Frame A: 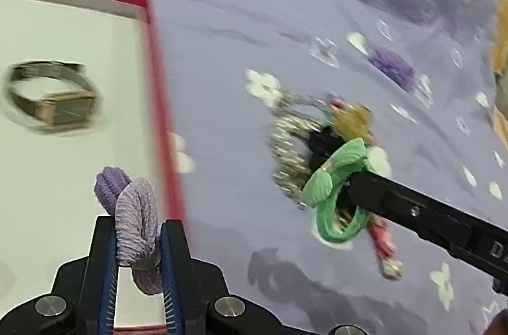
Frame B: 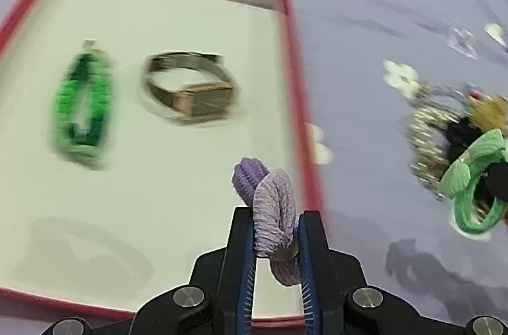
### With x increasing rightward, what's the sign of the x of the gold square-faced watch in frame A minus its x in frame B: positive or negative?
negative

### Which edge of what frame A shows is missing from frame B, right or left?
right

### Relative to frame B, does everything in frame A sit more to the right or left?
left

